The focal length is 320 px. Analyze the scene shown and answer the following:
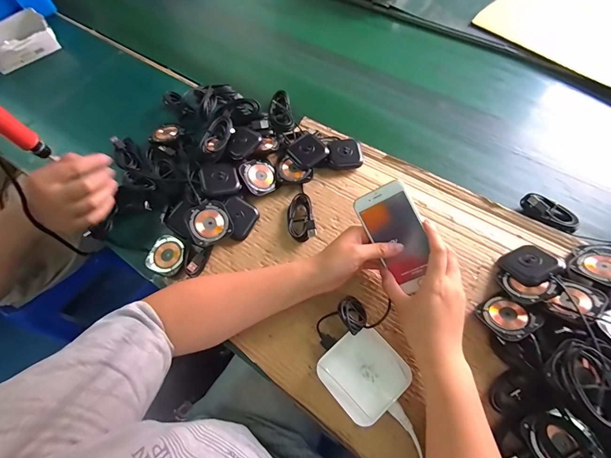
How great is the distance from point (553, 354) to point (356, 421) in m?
0.227

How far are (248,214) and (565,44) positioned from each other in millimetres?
722

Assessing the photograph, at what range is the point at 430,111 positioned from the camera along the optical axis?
598mm

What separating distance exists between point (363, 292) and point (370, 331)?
6.4cm

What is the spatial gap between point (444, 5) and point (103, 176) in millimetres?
775

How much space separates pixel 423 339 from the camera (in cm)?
35.7

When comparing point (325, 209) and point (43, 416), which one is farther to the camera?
point (325, 209)

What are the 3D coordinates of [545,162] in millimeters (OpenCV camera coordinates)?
(399, -110, 530)

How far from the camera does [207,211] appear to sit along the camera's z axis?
47.1 centimetres

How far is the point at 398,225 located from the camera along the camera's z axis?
392mm

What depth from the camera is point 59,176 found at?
438 millimetres

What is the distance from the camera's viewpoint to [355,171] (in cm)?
52.8

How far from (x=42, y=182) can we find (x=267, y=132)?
332 millimetres

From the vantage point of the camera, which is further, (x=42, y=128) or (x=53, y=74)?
(x=53, y=74)

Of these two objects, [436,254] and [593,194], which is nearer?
[436,254]

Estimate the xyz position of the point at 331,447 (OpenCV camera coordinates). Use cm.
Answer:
(5.3, 44.7, 65.1)

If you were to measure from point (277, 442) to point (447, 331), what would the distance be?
308mm

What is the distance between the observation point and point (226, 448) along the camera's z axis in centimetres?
30.8

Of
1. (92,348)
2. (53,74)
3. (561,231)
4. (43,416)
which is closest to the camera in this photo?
(43,416)

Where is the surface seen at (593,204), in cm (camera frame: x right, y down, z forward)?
(42.9, -3.7, 47.5)

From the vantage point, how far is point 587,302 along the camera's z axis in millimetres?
373

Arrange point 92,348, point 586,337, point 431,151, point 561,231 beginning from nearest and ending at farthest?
point 92,348, point 586,337, point 561,231, point 431,151

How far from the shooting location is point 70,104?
692 mm
